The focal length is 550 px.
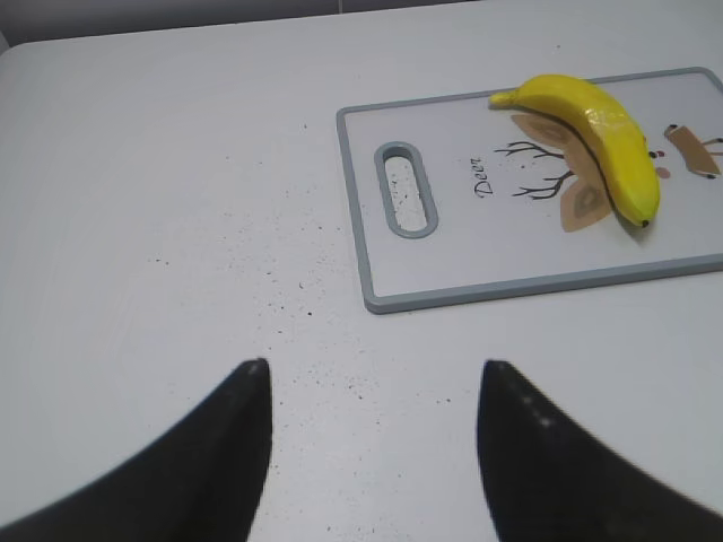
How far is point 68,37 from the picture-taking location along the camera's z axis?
0.657 m

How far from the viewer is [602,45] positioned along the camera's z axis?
1.898 feet

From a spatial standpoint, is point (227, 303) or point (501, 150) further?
point (501, 150)

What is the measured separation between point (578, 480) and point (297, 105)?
50.4 cm

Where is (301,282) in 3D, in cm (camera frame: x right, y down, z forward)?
(-4.8, 2.1, 40.9)

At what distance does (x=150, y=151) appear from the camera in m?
0.504

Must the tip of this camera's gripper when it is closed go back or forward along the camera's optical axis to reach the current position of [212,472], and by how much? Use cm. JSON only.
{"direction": "back", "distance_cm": 4.0}

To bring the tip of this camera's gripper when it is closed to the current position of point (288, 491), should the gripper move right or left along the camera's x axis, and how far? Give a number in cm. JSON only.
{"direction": "left", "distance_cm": 4.7}

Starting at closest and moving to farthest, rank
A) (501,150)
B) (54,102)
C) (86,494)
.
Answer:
(86,494) < (501,150) < (54,102)

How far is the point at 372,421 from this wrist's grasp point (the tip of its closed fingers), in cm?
23.4

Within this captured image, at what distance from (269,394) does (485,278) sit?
12.10 inches

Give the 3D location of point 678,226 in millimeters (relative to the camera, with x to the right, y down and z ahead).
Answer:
(237, -21, 425)

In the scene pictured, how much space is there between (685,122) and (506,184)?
0.181 metres

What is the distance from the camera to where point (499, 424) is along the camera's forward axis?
10.3 cm

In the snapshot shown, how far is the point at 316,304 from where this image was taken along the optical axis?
39.8cm

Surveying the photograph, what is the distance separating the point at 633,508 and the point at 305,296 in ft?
1.124

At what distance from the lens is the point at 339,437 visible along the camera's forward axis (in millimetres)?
338

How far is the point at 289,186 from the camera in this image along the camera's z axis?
0.471 meters

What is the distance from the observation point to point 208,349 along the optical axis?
1.241 feet

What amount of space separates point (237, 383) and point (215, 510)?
0.026m

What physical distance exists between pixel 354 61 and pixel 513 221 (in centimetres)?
26.1

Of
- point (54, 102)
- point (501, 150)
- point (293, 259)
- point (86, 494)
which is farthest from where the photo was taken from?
point (54, 102)

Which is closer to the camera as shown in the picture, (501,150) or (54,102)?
(501,150)

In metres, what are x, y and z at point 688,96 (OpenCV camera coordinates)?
(0.299, -0.146, 0.518)

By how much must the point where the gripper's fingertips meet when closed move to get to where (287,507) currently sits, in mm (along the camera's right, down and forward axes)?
(-47, 110, 194)

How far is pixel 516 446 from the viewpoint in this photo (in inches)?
3.72
